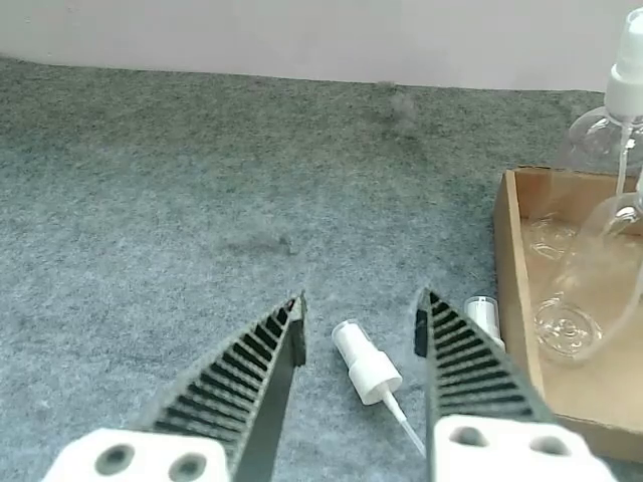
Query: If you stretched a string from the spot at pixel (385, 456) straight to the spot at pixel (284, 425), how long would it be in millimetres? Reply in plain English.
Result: The distance from the spot at pixel (385, 456) to the spot at pixel (284, 425) is 50 mm.
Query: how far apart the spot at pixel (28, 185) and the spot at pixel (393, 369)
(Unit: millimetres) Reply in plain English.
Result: As the crow flies, the spot at pixel (28, 185) to the spot at pixel (393, 369) is 293 mm.
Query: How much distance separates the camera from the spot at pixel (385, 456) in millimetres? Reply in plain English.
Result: The scene depth at the spot at pixel (385, 456) is 212 mm.
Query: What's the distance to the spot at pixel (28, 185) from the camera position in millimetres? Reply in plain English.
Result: The spot at pixel (28, 185) appears at a camera distance of 335 mm.
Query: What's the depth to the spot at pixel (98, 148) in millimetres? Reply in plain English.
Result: The picture puts the spot at pixel (98, 148) at a depth of 361 mm.
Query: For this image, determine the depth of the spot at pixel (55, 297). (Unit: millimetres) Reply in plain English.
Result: The estimated depth of the spot at pixel (55, 297) from the camera is 273 mm.
